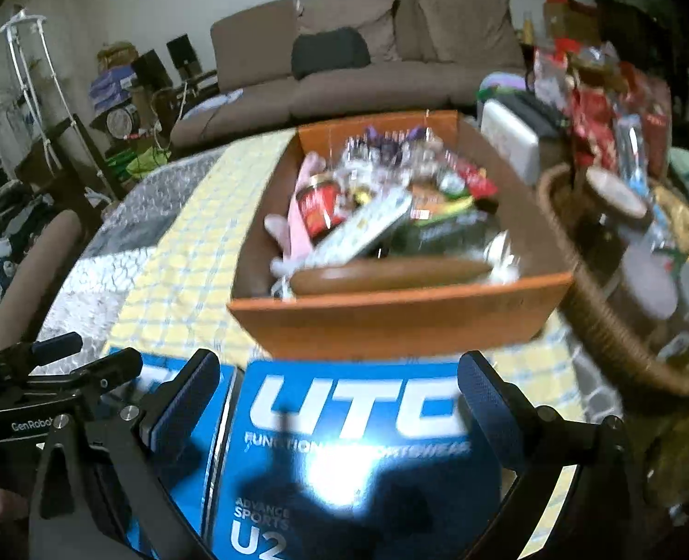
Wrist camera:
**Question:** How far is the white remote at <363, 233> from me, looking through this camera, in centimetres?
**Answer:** 21.8 centimetres

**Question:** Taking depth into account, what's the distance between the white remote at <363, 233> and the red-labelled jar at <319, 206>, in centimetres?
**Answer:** 6.4 centimetres

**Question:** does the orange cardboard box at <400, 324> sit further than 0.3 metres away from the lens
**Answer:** no

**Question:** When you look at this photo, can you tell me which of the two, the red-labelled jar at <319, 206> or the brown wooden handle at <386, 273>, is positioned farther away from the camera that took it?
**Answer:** the red-labelled jar

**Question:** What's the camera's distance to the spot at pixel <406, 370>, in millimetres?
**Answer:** 172 millimetres

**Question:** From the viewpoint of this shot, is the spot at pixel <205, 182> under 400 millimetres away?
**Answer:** no

